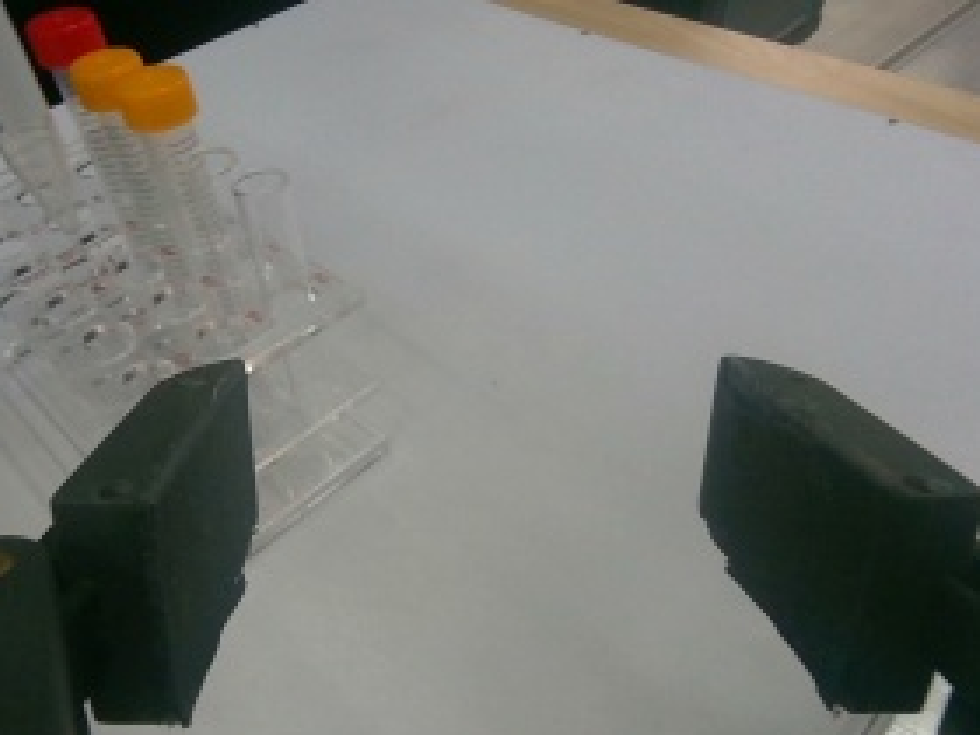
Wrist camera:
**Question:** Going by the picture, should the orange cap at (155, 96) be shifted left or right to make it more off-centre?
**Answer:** left

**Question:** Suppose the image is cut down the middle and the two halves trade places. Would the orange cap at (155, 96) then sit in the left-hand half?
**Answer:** no

